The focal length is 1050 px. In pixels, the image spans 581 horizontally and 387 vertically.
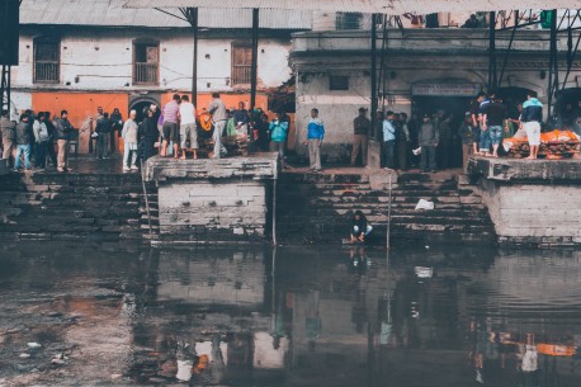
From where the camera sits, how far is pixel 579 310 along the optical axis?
1639 centimetres

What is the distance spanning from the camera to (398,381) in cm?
1265

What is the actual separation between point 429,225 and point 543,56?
764 centimetres

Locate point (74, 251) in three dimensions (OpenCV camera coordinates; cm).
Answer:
(-430, 116, 2083)

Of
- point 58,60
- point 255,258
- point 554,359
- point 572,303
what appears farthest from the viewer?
point 58,60

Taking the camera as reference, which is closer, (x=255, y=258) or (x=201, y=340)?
(x=201, y=340)

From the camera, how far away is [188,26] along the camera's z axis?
118 feet

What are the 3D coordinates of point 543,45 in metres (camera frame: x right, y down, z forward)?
(6.70, -3.93, 27.68)

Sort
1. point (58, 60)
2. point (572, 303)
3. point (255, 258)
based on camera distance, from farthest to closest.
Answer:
point (58, 60), point (255, 258), point (572, 303)

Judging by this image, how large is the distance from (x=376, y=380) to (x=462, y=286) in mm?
5670

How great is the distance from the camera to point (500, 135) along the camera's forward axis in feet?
75.6

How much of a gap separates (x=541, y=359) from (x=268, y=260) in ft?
24.7

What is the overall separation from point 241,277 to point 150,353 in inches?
205

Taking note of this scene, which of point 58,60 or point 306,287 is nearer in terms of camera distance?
point 306,287

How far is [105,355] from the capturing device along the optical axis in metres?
13.4

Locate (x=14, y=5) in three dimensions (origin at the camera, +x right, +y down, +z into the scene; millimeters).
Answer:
(-6735, -4579, 25262)

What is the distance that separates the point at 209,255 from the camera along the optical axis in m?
20.8

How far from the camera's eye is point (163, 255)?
20691mm

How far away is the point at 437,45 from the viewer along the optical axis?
27519 millimetres

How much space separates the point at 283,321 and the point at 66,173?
947cm

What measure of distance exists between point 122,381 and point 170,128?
11.1 metres

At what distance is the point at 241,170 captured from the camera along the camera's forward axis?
21.7 meters

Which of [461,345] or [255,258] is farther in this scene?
[255,258]
